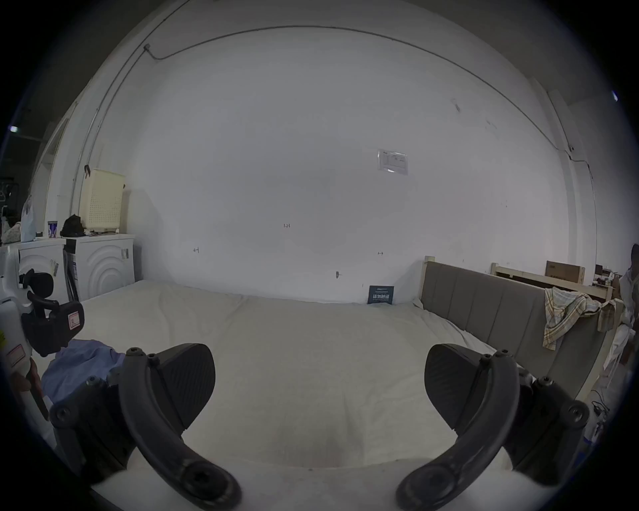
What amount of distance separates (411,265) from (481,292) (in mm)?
607

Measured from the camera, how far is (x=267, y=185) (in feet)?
3.68

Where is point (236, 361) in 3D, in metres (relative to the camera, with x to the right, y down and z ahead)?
(-0.254, 0.322, 0.484)

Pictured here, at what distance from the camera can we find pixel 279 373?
1.534 ft

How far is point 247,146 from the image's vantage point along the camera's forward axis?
108.9 centimetres

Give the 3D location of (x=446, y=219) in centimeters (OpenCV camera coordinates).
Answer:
(94.8, -27.3, 118.8)

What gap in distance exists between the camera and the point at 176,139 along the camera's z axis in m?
1.04

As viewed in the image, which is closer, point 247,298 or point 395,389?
point 395,389

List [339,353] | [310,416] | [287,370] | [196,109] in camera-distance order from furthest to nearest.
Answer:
1. [196,109]
2. [339,353]
3. [287,370]
4. [310,416]

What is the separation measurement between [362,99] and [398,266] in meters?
1.27

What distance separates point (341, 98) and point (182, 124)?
1.29 meters

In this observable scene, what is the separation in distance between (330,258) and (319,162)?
2.052ft

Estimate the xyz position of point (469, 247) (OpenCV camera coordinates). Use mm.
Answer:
(1208, -68, 1214)

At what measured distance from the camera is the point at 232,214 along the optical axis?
3.707 feet

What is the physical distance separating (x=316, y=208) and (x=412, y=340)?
0.90 m

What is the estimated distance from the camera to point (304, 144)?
1.11 metres

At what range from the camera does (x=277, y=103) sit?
3.475 feet

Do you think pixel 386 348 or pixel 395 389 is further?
pixel 386 348

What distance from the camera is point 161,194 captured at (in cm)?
108.8

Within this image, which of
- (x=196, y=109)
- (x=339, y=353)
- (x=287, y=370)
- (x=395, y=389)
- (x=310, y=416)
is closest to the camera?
(x=310, y=416)

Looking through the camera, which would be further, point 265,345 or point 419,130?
point 419,130

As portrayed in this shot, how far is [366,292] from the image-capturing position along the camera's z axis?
3.955 feet

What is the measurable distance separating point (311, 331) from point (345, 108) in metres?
1.43
